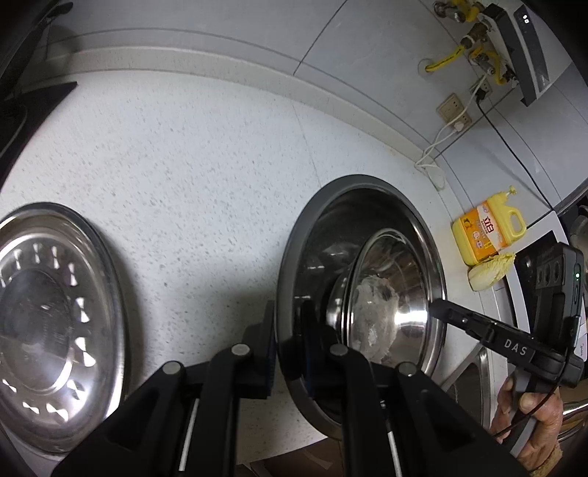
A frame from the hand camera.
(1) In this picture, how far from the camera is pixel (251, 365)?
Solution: 2.9 in
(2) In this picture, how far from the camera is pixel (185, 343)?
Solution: 5.5 in
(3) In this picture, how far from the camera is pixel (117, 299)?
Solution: 4.6 in
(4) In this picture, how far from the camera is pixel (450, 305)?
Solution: 6.2 in
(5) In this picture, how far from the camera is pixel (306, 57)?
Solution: 13.1 in
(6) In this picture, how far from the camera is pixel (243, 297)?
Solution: 7.0 in
